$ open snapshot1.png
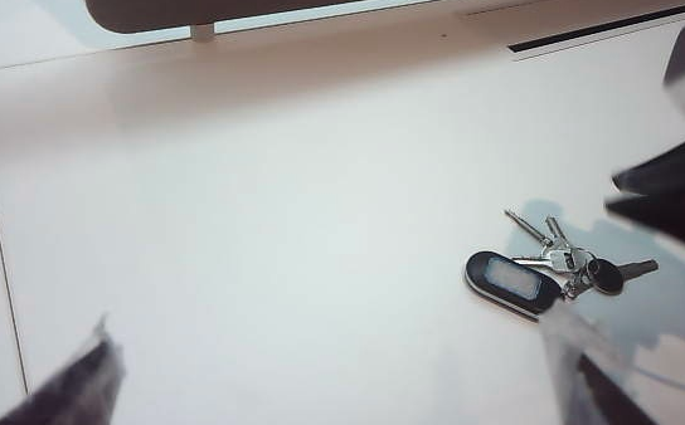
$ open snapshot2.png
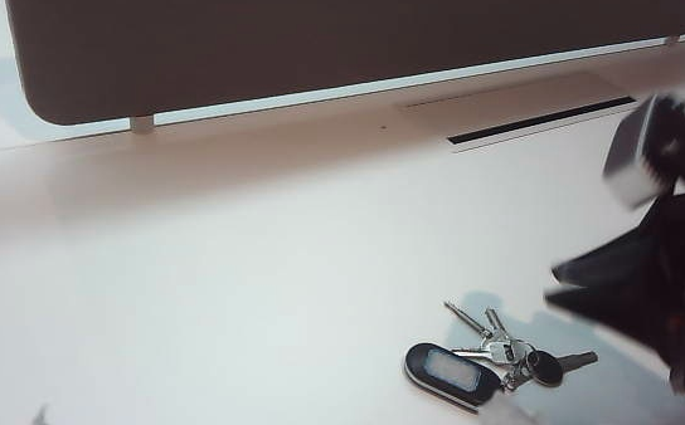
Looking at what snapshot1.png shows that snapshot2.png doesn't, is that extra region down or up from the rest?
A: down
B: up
A: down
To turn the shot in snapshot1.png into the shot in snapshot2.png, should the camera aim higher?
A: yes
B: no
A: yes
